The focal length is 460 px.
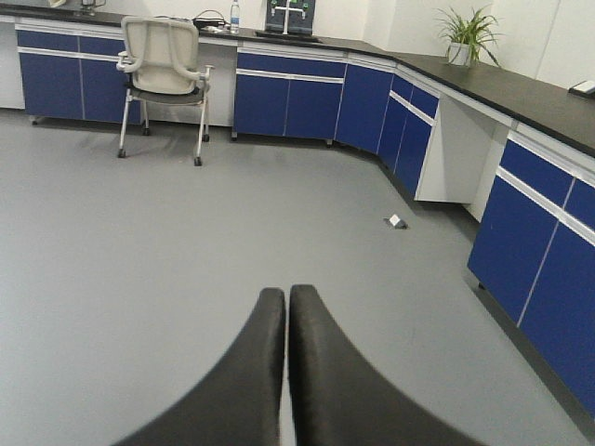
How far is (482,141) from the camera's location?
8.091 feet

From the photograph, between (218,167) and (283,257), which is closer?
(283,257)

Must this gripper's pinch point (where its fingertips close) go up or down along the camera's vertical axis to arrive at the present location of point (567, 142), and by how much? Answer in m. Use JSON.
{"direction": "up", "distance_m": 0.212}

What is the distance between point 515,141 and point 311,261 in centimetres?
92.7

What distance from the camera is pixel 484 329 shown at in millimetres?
1694

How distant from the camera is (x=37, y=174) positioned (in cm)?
258.0

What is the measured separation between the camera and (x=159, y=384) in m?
1.324

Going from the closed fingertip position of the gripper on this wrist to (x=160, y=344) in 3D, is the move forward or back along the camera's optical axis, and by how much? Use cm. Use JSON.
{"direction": "forward", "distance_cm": 134.6}

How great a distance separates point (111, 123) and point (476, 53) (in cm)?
264.0

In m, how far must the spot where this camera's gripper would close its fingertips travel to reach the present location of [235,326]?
1.518

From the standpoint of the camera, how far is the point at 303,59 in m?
3.241

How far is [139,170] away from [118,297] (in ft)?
4.176

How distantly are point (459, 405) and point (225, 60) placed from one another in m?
2.879

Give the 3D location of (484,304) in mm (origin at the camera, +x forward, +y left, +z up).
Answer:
(1839, -790, -408)

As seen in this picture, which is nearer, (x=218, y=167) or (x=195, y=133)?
(x=218, y=167)

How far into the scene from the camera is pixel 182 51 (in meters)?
2.684

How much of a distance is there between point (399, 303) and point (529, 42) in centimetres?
192.4

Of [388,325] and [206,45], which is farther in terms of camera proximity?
[206,45]

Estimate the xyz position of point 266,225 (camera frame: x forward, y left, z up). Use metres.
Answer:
(2.278, 0.101, -0.115)

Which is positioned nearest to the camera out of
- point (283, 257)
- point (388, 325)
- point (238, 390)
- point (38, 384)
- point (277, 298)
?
point (238, 390)

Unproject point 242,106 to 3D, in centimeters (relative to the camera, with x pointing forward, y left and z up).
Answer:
(334.7, 32.5, 70.1)

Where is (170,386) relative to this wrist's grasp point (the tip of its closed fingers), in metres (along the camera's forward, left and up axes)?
(1.201, 0.333, -0.500)

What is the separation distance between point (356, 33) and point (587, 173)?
284.8 centimetres

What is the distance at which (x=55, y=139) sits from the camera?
3.134 meters

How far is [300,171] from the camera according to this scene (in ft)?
9.976

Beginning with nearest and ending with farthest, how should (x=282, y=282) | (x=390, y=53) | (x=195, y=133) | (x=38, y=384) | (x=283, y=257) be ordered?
(x=38, y=384) → (x=282, y=282) → (x=283, y=257) → (x=390, y=53) → (x=195, y=133)

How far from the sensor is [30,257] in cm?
183.9
